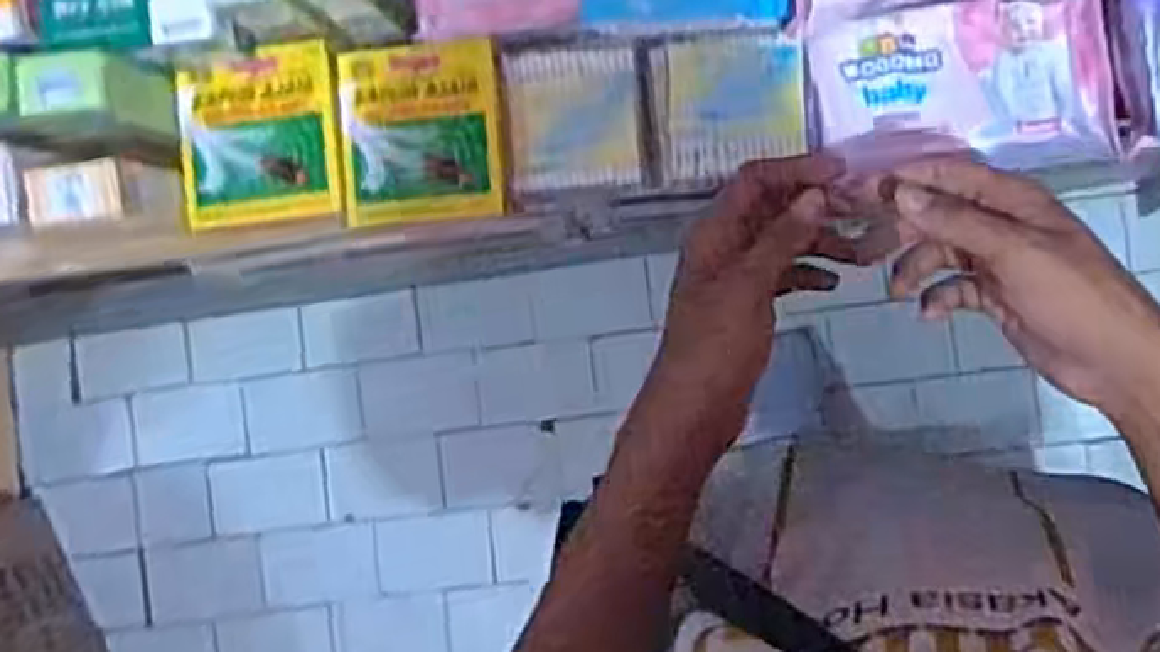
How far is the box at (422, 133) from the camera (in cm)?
62.8
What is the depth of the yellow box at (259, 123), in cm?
63.3
